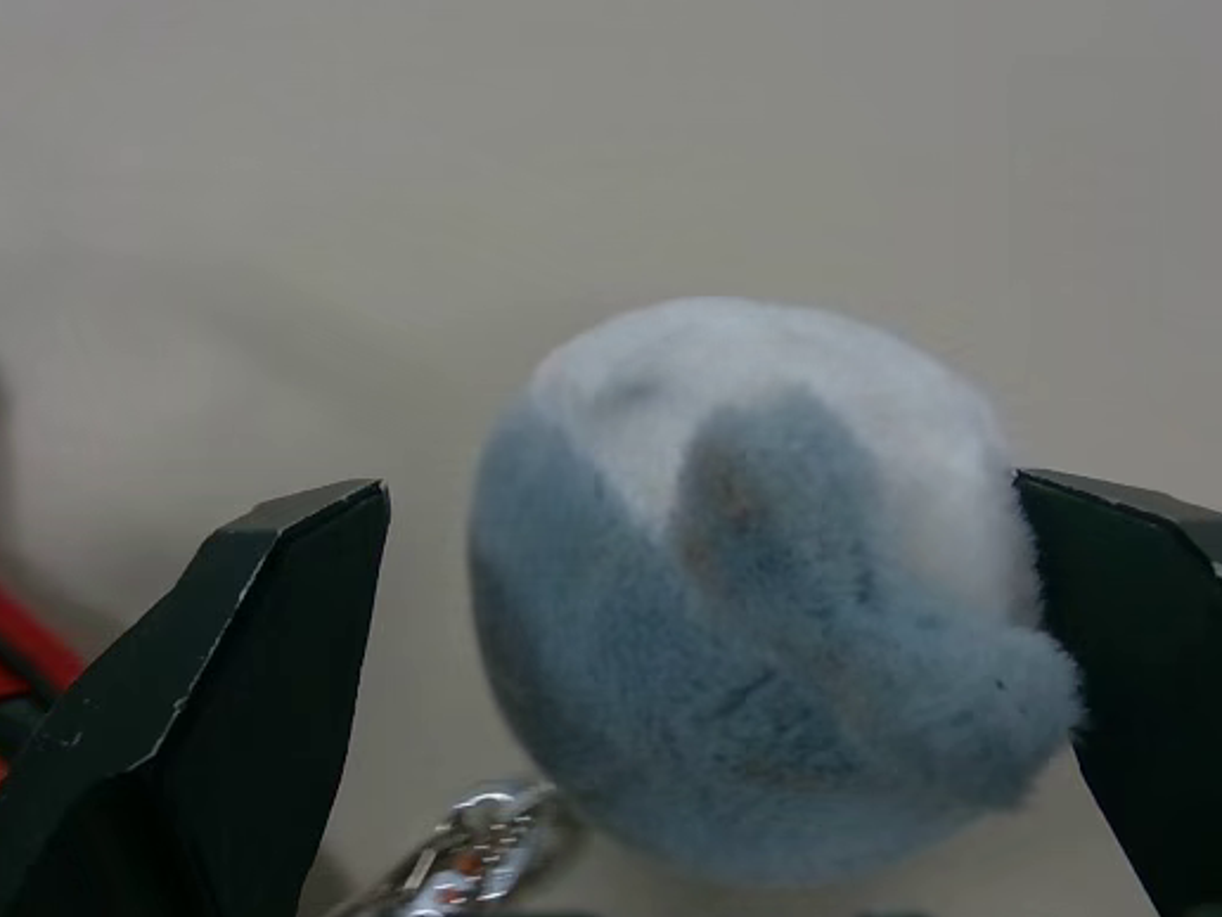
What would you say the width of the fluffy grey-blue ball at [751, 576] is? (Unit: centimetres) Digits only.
5.5
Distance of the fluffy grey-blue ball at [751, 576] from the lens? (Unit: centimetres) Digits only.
7.4
